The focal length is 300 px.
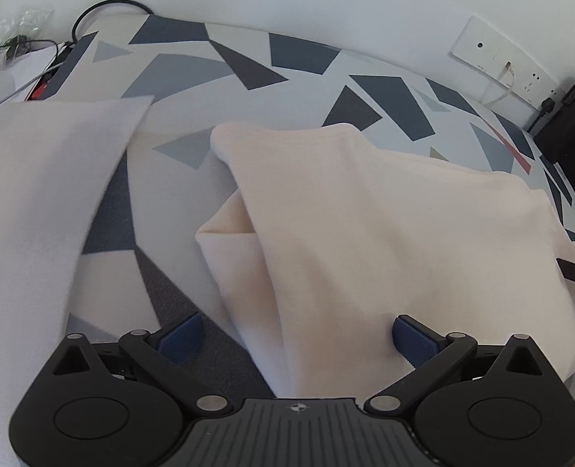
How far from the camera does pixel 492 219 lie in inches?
9.10

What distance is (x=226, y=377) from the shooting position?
0.434 feet

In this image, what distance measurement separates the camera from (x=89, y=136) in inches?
7.44

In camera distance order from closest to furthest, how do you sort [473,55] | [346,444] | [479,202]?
[346,444] < [479,202] < [473,55]

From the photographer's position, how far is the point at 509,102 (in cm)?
43.8

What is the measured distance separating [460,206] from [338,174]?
4.84 inches

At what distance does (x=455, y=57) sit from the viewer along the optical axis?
0.379 m

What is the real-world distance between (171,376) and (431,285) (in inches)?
6.57

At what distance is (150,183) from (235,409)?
0.165 metres

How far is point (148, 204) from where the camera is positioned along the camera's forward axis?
17.4cm

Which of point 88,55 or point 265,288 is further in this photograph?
point 88,55

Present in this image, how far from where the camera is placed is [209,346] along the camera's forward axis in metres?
0.140

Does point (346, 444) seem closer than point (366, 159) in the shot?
Yes

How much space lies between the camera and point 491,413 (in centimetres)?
4.5

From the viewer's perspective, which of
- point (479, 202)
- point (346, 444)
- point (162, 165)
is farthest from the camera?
point (479, 202)

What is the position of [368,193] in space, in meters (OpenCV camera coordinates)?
(0.057, -0.028, 0.202)

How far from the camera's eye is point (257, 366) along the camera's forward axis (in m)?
0.135

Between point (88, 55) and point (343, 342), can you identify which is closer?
point (343, 342)

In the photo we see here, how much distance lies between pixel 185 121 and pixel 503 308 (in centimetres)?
29.2

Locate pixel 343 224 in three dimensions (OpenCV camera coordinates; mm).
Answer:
(34, -6, 178)

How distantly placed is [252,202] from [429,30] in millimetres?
430

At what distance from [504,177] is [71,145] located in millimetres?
427

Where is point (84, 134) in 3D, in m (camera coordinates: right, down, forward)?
(-0.165, -0.083, 0.190)
